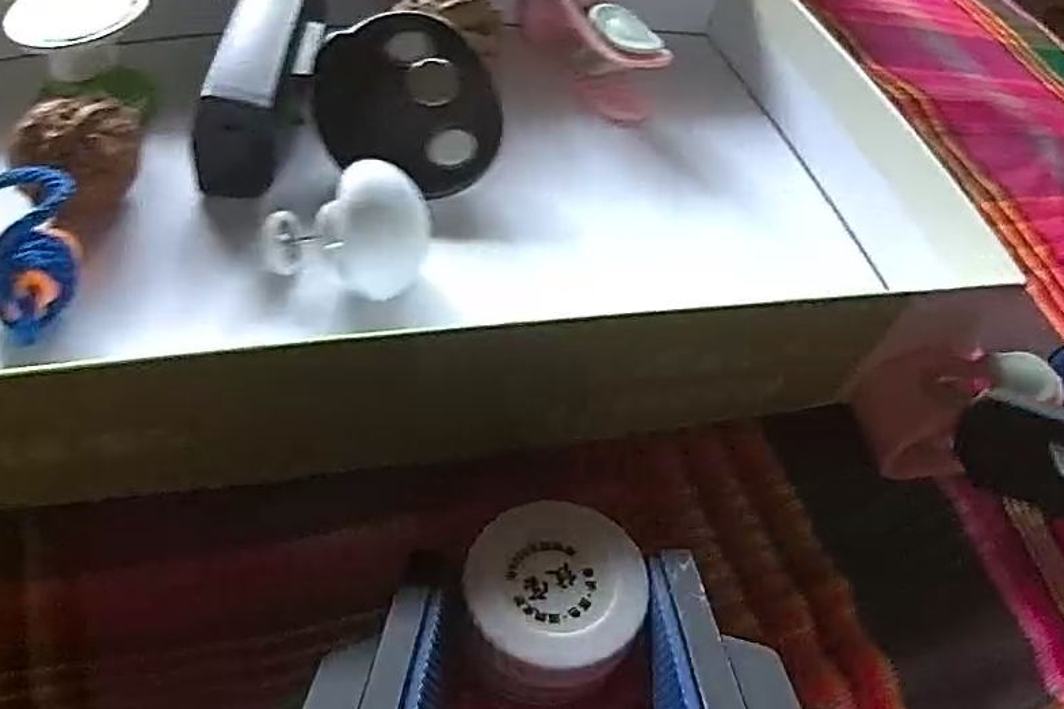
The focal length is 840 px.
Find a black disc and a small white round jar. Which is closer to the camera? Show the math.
Black disc: pixel (414, 102), depth ~ 16.9 cm
Small white round jar: pixel (556, 586), depth ~ 11.3 cm
Comparison: 11.3 < 16.9
Answer: small white round jar
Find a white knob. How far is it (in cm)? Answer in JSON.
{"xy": [380, 227], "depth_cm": 14.6}
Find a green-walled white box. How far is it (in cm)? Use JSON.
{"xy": [332, 414], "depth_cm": 12.0}
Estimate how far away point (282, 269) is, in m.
0.158
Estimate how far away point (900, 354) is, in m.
0.153
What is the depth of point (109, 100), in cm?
15.2
